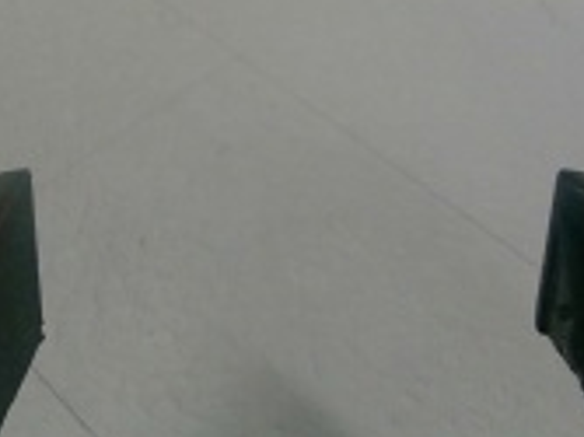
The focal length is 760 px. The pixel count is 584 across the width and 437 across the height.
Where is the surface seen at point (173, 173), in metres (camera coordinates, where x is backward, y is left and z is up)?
(-0.172, 0.027, 0.010)

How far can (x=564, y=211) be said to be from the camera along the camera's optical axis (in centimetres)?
9.9

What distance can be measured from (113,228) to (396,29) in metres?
0.102

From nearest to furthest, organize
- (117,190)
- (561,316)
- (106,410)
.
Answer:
(561,316) → (106,410) → (117,190)

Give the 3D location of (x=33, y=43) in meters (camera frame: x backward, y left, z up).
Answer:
(-0.190, 0.067, 0.045)

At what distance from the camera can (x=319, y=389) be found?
0.487ft

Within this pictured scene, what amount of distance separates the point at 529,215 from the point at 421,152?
29mm

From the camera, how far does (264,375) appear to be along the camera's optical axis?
5.83 inches

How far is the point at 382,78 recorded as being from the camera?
7.96 inches

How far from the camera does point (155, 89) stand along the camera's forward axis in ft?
0.614

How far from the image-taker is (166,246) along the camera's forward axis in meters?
0.161

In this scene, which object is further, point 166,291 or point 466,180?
point 466,180

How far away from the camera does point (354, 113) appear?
0.631 feet

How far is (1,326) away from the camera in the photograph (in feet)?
0.272

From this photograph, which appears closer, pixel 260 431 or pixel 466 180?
pixel 260 431

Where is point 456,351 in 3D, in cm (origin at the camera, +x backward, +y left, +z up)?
(-15.8, -3.3, -2.7)

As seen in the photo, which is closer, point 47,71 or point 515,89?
point 47,71

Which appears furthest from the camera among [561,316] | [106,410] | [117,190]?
[117,190]

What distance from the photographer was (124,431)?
13.7cm

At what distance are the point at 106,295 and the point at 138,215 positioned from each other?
0.021m

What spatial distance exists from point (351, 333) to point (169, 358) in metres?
0.037

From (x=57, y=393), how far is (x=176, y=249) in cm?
3.9

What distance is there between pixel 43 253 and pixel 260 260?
4.5 centimetres
